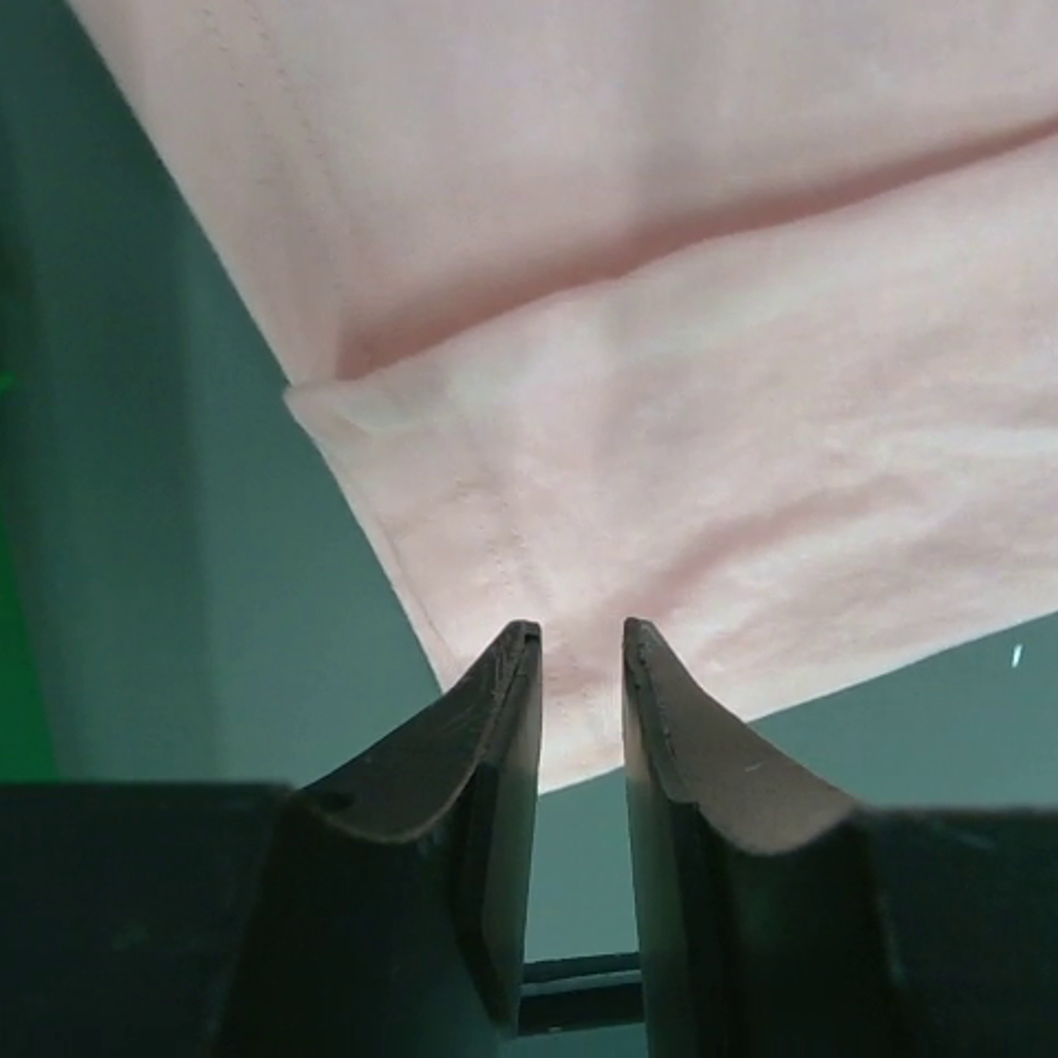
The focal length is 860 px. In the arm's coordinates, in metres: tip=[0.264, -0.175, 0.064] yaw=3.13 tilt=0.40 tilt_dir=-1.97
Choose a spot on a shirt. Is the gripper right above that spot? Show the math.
Shirt: pixel (849, 397)
Going straight down, the gripper lands at: (545, 511)
Gap right in the picture ~ 0.067 m
Gap up in the picture ~ 0.024 m
Picture right, in the arm's axes = (cos(yaw), sin(yaw)) = (cos(3.13), sin(3.13)) = (-1.000, 0.012)
Picture up, in the arm's axes = (-sin(yaw), cos(yaw)) = (-0.012, -1.000)
Move = gap right * picture right + gap up * picture up = 0.067 * (-1.000, 0.012) + 0.024 * (-0.012, -1.000) = (-0.067, -0.023) m
Target = tip + move = (0.264, -0.175) + (-0.067, -0.023) = (0.197, -0.198) m
Length of the move = sqrt((-0.067)**2 + (-0.023)**2) = 0.071 m
Lined up (within 0.02 m)? 0.071 >= 0.02, so no
